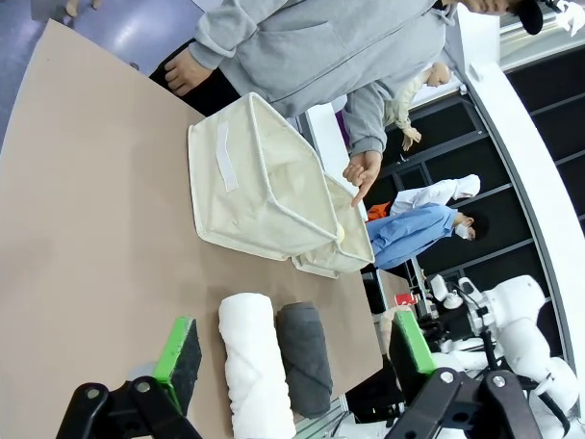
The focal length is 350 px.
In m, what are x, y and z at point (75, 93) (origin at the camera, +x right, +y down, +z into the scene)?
(-0.280, -0.164, 0.370)

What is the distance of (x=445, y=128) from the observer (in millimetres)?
4159

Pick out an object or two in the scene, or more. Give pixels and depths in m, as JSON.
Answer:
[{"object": "white rolled terry towel", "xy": [255, 360], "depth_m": 0.428}, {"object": "grey hoodie", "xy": [338, 37], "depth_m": 0.665}, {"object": "cream cloth basket", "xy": [257, 192], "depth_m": 0.481}, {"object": "dark grey rolled terry towel", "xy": [305, 354], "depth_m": 0.563}]

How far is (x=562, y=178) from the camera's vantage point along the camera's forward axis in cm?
324.2

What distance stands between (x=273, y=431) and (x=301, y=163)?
556 millimetres

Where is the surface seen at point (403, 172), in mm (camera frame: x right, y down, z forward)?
(1466, -619, 4427)

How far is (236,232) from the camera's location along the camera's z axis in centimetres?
52.8

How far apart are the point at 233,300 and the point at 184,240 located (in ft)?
0.37

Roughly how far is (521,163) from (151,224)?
4.27m

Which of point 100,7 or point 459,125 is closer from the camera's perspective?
point 100,7

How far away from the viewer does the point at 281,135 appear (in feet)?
2.25

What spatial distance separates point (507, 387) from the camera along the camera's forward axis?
83 millimetres

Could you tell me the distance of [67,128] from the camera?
0.35 meters

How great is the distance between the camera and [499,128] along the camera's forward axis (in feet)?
11.95

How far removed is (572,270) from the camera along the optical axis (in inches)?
119.22

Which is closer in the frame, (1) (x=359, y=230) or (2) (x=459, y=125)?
(1) (x=359, y=230)

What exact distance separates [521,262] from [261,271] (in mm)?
4136

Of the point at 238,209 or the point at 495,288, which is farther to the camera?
the point at 495,288
